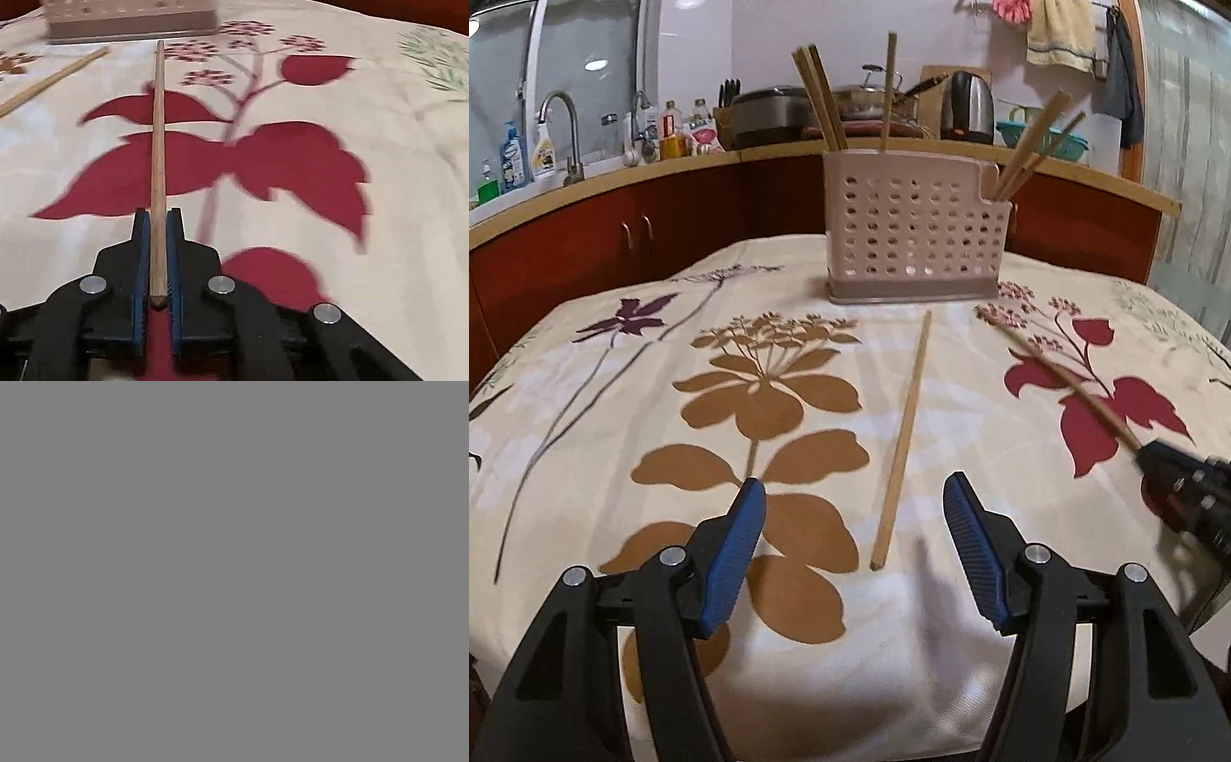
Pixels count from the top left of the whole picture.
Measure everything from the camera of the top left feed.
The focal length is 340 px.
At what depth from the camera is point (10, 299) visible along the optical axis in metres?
0.10

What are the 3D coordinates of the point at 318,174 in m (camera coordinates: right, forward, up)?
(0.041, 0.162, 0.007)

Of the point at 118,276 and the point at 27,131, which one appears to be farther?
the point at 27,131

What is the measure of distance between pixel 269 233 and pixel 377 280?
0.05 metres

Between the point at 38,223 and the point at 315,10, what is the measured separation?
0.41m

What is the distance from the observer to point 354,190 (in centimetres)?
15.5

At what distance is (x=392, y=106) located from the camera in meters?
0.21

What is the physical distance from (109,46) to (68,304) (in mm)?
277

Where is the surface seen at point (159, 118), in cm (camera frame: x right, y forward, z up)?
(-4.2, 18.4, 4.0)

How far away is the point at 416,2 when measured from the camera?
50.9 centimetres

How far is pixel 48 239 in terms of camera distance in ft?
0.41

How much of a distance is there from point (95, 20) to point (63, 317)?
0.987ft

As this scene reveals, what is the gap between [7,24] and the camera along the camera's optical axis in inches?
14.14

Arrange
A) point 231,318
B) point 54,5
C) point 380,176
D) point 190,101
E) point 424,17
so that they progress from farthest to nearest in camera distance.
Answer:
point 424,17 > point 54,5 > point 190,101 > point 380,176 > point 231,318

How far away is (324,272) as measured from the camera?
4.87 inches

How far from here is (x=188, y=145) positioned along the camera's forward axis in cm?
17.3

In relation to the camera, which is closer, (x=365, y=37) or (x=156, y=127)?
(x=156, y=127)
